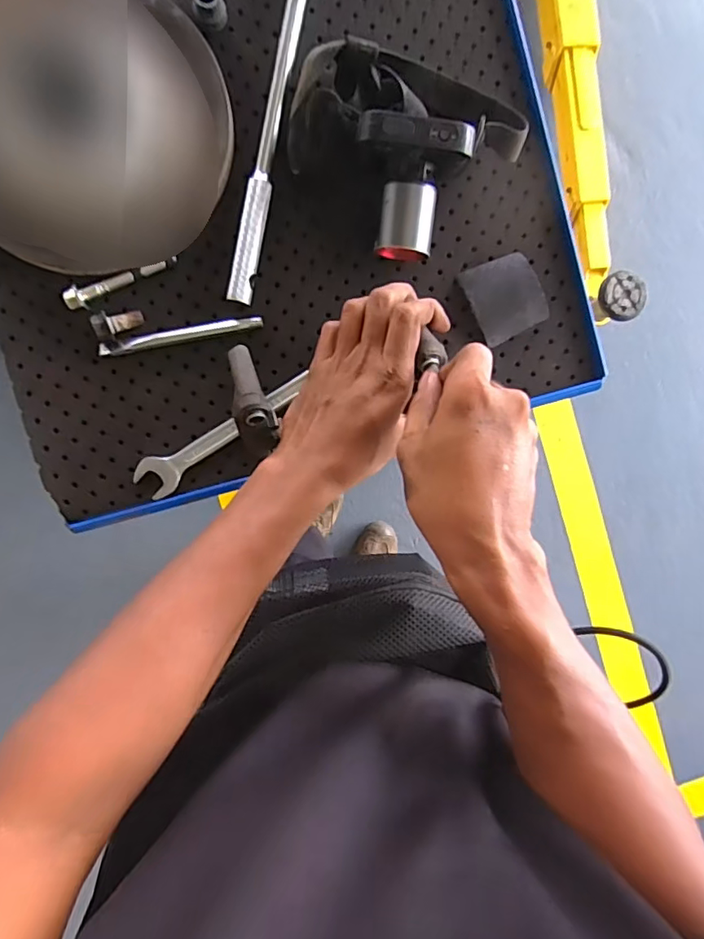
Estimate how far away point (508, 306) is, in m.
0.448
